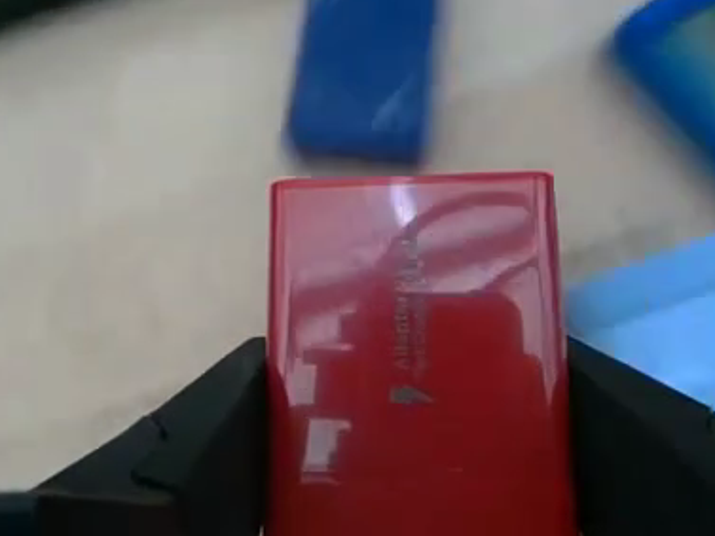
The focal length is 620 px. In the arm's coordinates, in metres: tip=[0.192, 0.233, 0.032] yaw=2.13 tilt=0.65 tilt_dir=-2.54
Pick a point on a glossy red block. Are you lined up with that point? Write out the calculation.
Glossy red block: pixel (420, 358)
Where the gripper would land, going straight down: (403, 357)
Offset right in the image ~ 0.001 m
Offset up in the image ~ -0.003 m
Image right, in the arm's axes = (cos(yaw), sin(yaw)) = (cos(2.13), sin(2.13)) = (-0.531, 0.848)
Image up, in the arm's axes = (-sin(yaw), cos(yaw)) = (-0.848, -0.531)
Move = offset right * image right + offset up * image up = 0.001 * (-0.531, 0.848) + (-0.003) * (-0.848, -0.531) = (0.002, 0.002) m
Goal = tip + move = (0.192, 0.233) + (0.002, 0.002) = (0.194, 0.235) m
Length of the move = sqrt(0.002**2 + 0.002**2) = 0.003 m
Lined up (within 0.02 m)? 0.003 < 0.02, so yes
